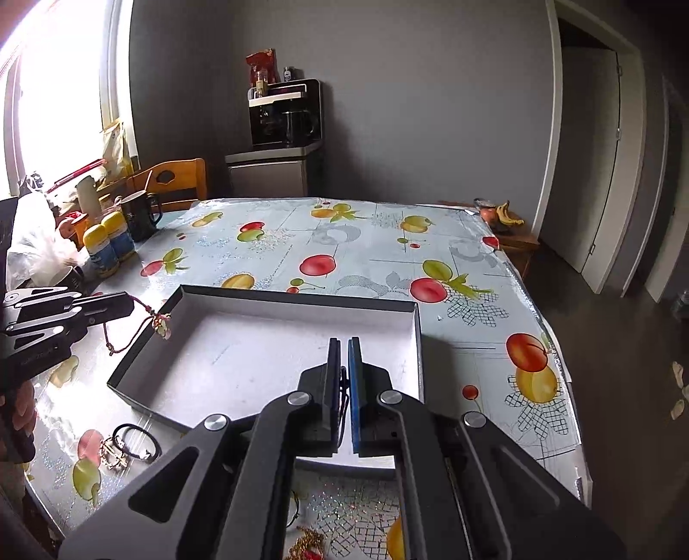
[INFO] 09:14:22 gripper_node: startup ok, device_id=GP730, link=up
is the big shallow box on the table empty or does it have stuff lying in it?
empty
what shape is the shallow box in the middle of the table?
rectangular
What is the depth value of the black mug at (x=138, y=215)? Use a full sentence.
The z-distance from the camera to the black mug at (x=138, y=215) is 49.4 cm.
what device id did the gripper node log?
The logged device id is GP730.
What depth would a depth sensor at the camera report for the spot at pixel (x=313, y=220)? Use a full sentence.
The distance between the lens and the spot at pixel (x=313, y=220) is 53.2 cm.
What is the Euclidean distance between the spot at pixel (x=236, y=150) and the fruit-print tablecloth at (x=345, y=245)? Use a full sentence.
distance from the spot at pixel (x=236, y=150) to the fruit-print tablecloth at (x=345, y=245) is roughly 133.5 cm
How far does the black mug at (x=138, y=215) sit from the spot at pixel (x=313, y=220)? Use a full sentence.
The distance separating the spot at pixel (x=313, y=220) and the black mug at (x=138, y=215) is roughly 44.3 cm.
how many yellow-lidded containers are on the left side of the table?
There are two yellow-lidded containers.
